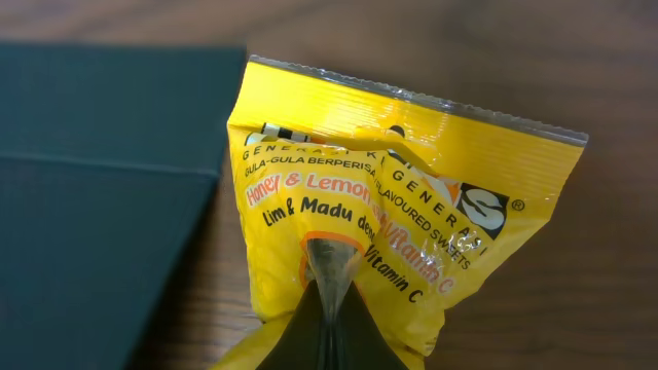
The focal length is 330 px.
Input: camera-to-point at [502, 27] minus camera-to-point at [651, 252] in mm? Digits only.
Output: 36
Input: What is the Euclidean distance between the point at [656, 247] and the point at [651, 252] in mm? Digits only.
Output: 3
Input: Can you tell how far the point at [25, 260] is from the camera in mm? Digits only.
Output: 143
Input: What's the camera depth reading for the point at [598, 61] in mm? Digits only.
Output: 166
